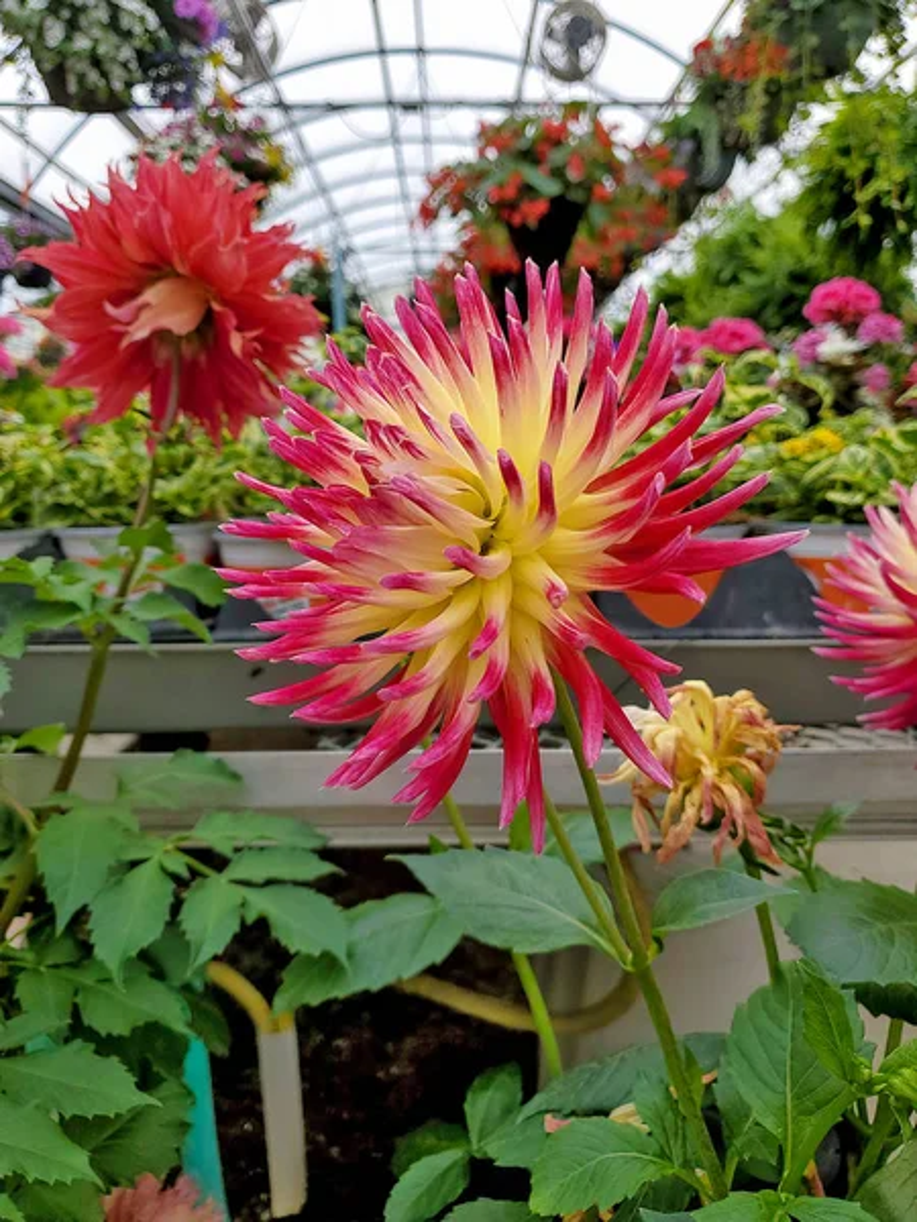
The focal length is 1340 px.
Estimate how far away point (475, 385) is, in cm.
34.4
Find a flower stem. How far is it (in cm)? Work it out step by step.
Position in the image: (642, 952)
Endpoints: (557, 683), (720, 1196)
Size in pixels = sqrt((720 - 557)**2 + (1196 - 683)**2) = 538 px
True size ~ 15.9 cm
Distance = focal length * true size / size in pixels = 1340 * 15.9 / 538 = 39.6 cm
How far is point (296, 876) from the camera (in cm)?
55.0
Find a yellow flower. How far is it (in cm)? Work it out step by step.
Position in the image: (706, 768)
Endpoints: (673, 856), (720, 697)
Size in pixels = sqrt((720 - 673)**2 + (856 - 697)**2) = 166 px
True size ~ 5.5 cm
Distance = focal length * true size / size in pixels = 1340 * 5.5 / 166 = 44.4 cm
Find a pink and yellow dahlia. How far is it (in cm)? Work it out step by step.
Position in the image: (490, 530)
Endpoints: (331, 783), (644, 298)
Size in pixels = sqrt((644 - 331)**2 + (783 - 298)**2) = 577 px
True size ~ 14.6 cm
Distance = focal length * true size / size in pixels = 1340 * 14.6 / 577 = 33.9 cm
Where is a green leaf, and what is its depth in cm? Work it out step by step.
Position in the image: (783, 1072)
Endpoints: (763, 988), (797, 1182)
Size in pixels = sqrt((797 - 763)**2 + (1182 - 988)**2) = 197 px
True size ~ 6.0 cm
Distance = focal length * true size / size in pixels = 1340 * 6.0 / 197 = 40.8 cm
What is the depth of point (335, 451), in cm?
34.6
